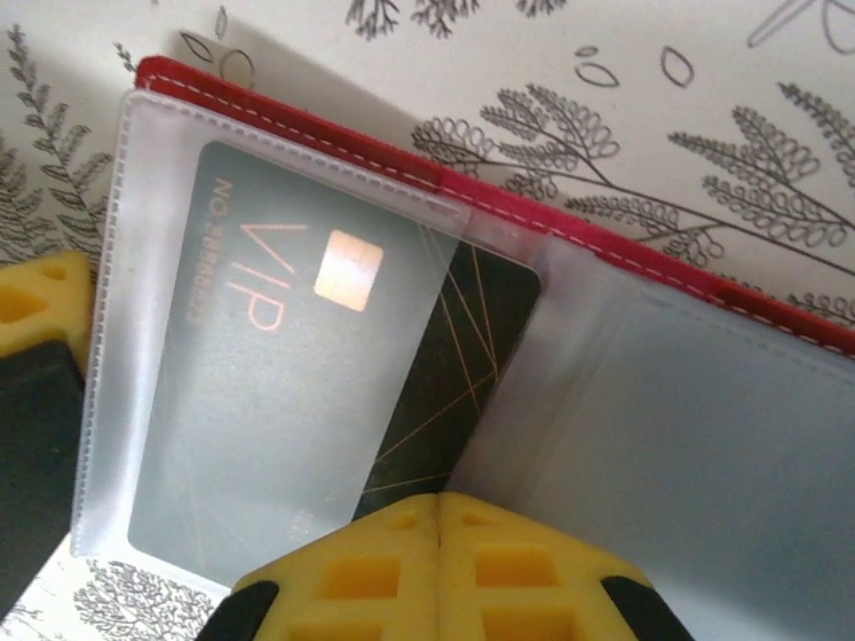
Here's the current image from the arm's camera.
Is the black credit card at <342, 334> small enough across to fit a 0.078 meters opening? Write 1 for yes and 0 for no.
1
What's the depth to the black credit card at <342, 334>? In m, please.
0.086
